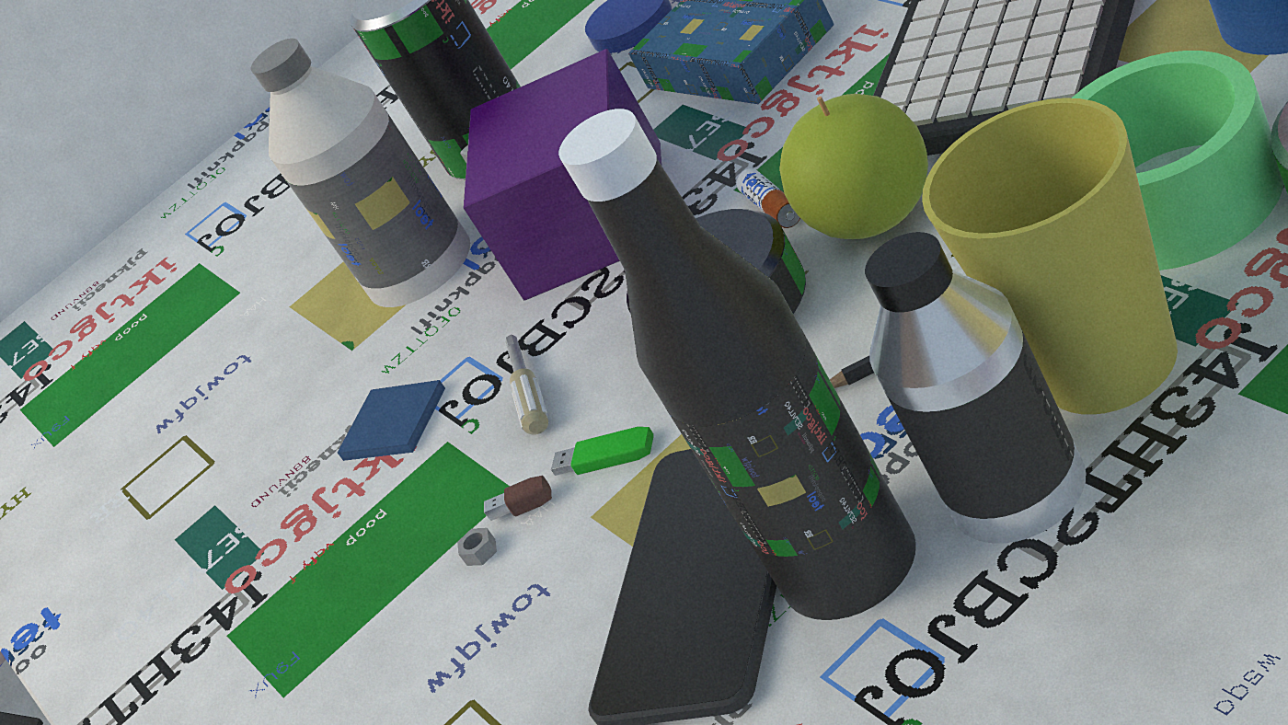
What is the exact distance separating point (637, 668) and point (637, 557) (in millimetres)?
66

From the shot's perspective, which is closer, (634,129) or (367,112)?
(634,129)

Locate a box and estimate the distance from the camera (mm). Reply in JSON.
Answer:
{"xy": [534, 178], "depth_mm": 1044}

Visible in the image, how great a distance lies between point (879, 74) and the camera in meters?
1.098

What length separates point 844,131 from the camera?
95.1cm

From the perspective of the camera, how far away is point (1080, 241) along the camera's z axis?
2.496ft

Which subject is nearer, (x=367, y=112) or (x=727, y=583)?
(x=727, y=583)

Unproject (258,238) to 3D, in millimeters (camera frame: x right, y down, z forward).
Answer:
(-248, -80, 1293)

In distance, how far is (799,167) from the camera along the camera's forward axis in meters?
0.960

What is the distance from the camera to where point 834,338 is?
3.101 feet

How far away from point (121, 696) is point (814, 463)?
0.418m

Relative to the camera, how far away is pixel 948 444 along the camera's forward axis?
0.768 meters

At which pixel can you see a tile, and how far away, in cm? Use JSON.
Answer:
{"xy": [391, 420], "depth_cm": 105.4}

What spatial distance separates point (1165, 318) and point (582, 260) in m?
0.360

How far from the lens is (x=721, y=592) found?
84.0cm

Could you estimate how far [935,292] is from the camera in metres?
0.739

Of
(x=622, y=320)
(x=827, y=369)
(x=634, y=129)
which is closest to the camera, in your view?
(x=634, y=129)

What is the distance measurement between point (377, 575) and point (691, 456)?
17.2 cm

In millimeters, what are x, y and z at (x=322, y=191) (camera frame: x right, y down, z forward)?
(-176, -94, 1100)
